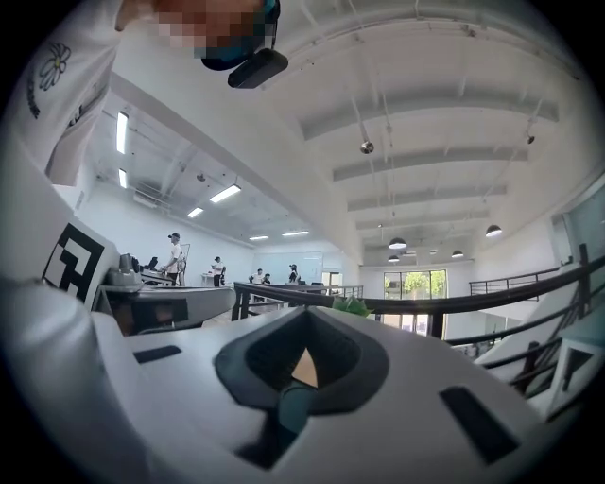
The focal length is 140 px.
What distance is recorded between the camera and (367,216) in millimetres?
4952

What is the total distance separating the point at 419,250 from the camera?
5081mm

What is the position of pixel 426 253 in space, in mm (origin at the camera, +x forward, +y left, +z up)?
(4905, -5121, -587)

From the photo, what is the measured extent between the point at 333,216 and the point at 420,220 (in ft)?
11.831

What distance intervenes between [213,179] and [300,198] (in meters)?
3.161

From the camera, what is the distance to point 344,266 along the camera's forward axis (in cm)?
533.6

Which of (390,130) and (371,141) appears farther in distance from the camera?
(371,141)

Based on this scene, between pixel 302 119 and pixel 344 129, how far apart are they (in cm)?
72.4

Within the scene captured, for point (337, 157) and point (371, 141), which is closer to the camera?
point (371, 141)

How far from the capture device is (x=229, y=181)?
12.134 feet

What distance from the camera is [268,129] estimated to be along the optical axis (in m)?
1.530

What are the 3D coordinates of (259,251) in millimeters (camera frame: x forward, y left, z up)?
(6496, 2100, -567)

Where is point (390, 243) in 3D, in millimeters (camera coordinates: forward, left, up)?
(3520, -2333, -97)

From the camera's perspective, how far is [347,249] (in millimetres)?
4297

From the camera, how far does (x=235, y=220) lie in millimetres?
6379

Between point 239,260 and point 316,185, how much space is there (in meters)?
5.661

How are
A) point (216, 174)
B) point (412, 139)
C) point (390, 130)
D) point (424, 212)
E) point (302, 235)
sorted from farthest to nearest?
1. point (302, 235)
2. point (424, 212)
3. point (216, 174)
4. point (412, 139)
5. point (390, 130)

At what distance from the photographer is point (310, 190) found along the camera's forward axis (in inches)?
95.11

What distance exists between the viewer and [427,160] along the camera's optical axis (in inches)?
89.70

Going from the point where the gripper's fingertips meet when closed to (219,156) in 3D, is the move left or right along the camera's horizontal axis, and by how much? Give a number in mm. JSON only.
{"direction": "left", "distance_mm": 772}

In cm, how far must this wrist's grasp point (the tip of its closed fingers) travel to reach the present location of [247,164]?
146.9

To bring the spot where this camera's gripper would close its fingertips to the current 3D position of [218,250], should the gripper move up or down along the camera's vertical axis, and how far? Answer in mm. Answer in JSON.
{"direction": "down", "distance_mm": 429}

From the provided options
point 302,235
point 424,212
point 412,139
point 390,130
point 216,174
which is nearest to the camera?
point 390,130

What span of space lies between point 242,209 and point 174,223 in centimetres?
301.7

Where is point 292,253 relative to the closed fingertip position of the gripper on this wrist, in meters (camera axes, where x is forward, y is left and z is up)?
(5.780, 0.485, -0.529)

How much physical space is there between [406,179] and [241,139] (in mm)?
3762
